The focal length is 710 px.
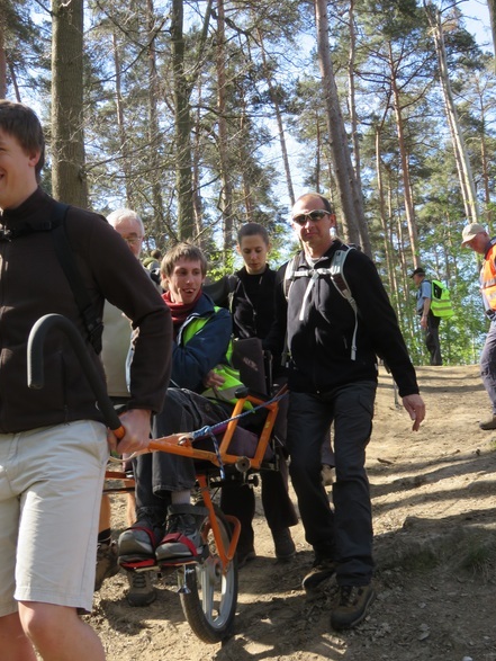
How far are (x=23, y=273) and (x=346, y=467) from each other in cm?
212

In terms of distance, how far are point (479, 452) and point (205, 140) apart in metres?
7.91

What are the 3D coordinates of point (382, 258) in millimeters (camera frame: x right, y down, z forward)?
(7730, -4122, 40788)

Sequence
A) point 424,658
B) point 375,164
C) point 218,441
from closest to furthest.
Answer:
point 424,658 < point 218,441 < point 375,164

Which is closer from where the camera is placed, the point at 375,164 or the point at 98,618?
the point at 98,618

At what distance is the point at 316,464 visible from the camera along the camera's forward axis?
382 centimetres

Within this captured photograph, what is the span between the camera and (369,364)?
3.85 m

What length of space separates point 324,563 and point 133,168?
632cm

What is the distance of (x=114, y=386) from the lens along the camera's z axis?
386 centimetres

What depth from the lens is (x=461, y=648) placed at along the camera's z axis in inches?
121

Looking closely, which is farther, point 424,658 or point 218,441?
point 218,441

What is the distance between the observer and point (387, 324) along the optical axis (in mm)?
3789

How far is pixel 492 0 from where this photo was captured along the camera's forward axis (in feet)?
42.8

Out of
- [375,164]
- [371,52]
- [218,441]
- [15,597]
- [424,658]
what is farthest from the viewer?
[375,164]

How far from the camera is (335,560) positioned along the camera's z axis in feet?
12.5

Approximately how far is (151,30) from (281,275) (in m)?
6.77

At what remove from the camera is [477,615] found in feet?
10.9

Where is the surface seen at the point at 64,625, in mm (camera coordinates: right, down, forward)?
(-486, 781, 1871)

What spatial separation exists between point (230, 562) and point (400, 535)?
3.52ft

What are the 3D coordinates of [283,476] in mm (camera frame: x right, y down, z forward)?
(239, 971, 4711)

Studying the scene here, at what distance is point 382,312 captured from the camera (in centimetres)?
379

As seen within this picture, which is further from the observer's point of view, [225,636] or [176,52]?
[176,52]

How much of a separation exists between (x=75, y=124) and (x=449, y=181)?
30.8m
